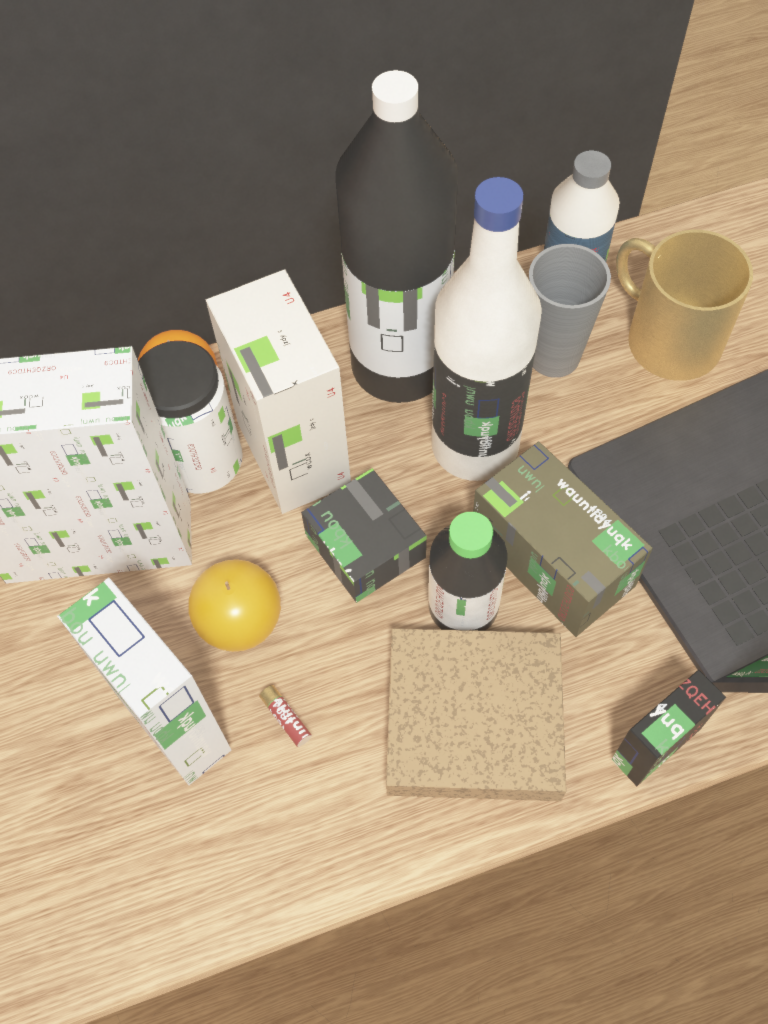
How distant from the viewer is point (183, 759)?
79.0 cm

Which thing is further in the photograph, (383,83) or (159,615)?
(159,615)

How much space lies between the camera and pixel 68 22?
3.321 feet

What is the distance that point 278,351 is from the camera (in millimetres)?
803

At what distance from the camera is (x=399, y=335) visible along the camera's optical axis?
90.0 centimetres

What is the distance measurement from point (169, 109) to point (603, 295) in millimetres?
513

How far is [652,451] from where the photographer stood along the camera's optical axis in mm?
947

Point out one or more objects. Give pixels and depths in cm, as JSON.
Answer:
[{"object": "box", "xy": [476, 715], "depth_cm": 82.4}, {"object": "bottle", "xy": [466, 574], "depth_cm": 79.7}]

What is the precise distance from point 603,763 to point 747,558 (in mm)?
206

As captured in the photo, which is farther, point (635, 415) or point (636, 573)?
point (635, 415)

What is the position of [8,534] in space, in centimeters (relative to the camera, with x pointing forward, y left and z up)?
(84.2, 28.2, -1.7)

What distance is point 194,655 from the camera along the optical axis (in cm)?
88.5

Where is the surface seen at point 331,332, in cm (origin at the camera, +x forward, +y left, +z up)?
(102.5, 4.8, 16.4)

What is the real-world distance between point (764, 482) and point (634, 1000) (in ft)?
3.062

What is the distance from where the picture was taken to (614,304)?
1.033 meters

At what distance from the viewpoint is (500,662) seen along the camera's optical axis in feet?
2.763

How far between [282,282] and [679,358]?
1.172 ft

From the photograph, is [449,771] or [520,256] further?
[520,256]
